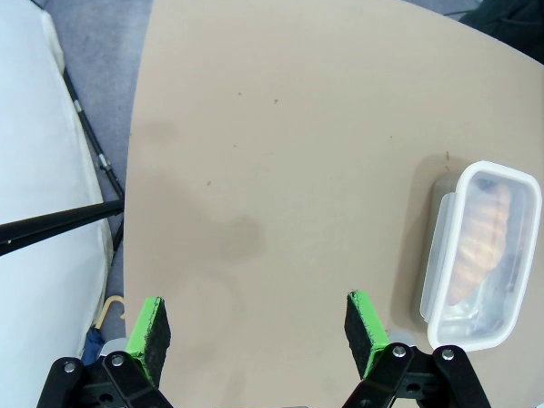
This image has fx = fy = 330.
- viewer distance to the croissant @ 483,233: 311 millimetres
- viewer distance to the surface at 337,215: 310 millimetres
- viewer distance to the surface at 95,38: 1095 millimetres
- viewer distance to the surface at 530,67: 325 millimetres
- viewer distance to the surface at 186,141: 289 millimetres
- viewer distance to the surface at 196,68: 284 millimetres
